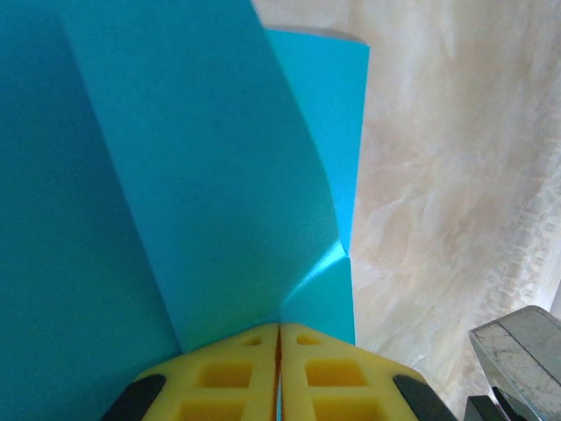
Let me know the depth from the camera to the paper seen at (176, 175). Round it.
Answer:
0.06m
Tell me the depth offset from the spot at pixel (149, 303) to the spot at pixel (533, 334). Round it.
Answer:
0.03m
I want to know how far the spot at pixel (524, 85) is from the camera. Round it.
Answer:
0.17m
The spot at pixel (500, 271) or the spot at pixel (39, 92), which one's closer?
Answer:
the spot at pixel (39, 92)
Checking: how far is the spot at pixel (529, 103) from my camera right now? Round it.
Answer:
0.18m
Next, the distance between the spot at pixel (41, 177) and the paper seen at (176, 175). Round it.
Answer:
0.02m
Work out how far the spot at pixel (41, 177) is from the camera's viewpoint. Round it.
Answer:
0.05m
